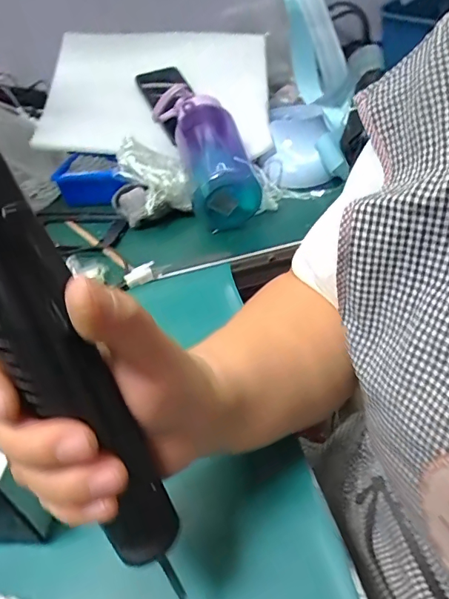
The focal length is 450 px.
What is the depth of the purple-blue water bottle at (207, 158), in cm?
57.4
